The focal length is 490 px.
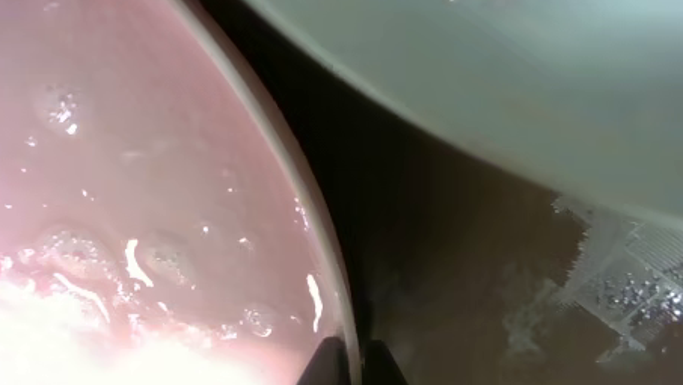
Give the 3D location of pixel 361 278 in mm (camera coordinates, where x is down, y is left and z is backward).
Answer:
(18, -4, -101)

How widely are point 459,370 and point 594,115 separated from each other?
0.06 metres

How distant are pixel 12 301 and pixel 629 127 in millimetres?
146

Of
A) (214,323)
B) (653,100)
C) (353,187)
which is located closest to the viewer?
(653,100)

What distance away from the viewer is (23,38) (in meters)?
0.10

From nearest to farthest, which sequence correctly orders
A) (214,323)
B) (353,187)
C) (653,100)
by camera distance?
(653,100) < (353,187) < (214,323)

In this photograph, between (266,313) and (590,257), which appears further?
(266,313)

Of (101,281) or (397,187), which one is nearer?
(397,187)

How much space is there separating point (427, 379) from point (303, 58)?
0.07 meters

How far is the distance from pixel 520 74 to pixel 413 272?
4.2 cm

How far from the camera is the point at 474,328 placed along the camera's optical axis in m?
0.10

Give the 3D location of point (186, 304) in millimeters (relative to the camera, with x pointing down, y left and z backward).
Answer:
(26, 35, -113)

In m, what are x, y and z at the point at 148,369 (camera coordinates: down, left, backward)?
(0.045, 0.049, -0.125)

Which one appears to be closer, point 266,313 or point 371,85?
point 371,85

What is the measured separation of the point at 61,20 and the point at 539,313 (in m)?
0.10

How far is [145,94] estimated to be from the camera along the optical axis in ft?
0.31

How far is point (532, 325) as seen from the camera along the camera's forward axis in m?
0.09

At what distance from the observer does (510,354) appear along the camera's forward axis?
0.10 metres

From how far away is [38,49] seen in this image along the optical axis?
97mm

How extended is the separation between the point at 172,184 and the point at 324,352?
0.05 metres

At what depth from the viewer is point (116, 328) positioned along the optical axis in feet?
0.40

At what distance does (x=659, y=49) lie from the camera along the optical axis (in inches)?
2.63

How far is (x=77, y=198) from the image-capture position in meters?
0.11
